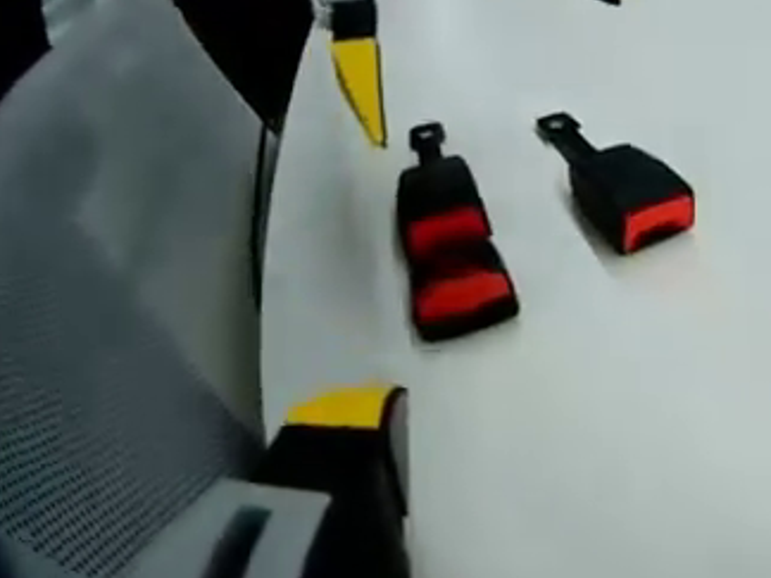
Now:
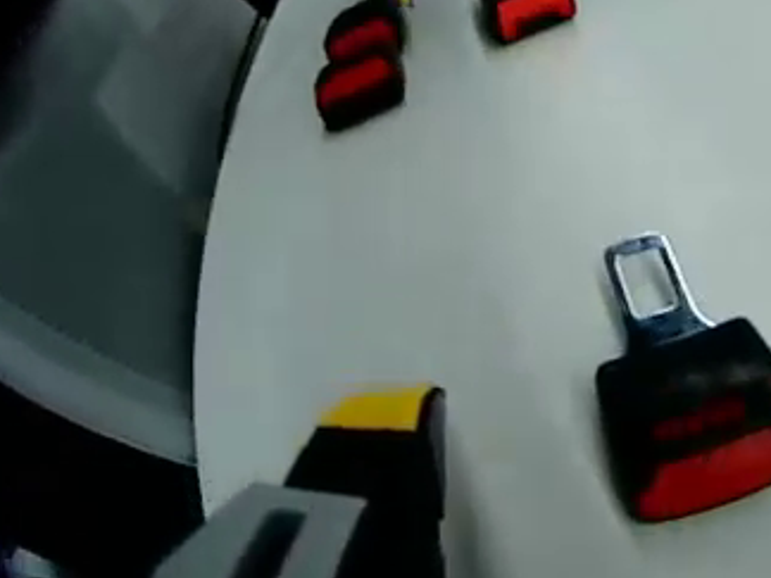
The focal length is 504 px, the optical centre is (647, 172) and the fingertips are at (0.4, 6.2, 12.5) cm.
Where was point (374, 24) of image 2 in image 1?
[464, 215]
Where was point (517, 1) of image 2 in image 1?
[645, 214]
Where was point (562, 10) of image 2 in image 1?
[680, 224]
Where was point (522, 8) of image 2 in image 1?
[646, 222]
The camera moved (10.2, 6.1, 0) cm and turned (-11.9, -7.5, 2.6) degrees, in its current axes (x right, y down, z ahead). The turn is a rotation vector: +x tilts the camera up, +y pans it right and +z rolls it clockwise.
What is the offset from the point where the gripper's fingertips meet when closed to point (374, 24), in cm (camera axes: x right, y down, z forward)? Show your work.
Match in image 1: (464, 215)
Lens distortion: too large to triangulate
Estimated depth ≈ 26.3 cm
Right of the camera ≈ -16.5 cm
Down from the camera ≈ -8.9 cm
Offset = (right, down, depth) − fingertips = (-16.5, -8.9, 26.3) − (0.4, 6.2, 12.5) = (-16.9, -15.1, 13.8) cm
If I closed now, would that point be between the fingertips? no
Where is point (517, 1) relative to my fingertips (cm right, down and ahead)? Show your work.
Match in image 1: (645, 214)
Lens distortion: small
With the camera's turn undone = (645, 214) rotated by (11.9, 7.5, -2.6) degrees = (711, 107)
Parallax in x = 711 − 517 = 194 px
Pixels from centre = 711 − 647 = 64 px
Depth = (focal length × move right − pixels from centre × move ahead) ÷ parallax = (504 × 10.2 − 64 × 0) ÷ 194 = (5140.8 − 0) ÷ 194 = 5140.8 ÷ 194 = 26.5 cm
Right of the camera ≈ -7.3 cm
Down from the camera ≈ -9.6 cm
Offset = (right, down, depth) − fingertips = (-7.3, -9.6, 26.5) − (0.4, 6.2, 12.5) = (-7.7, -15.8, 14.0) cm
If I closed now, would that point be between the fingertips? no
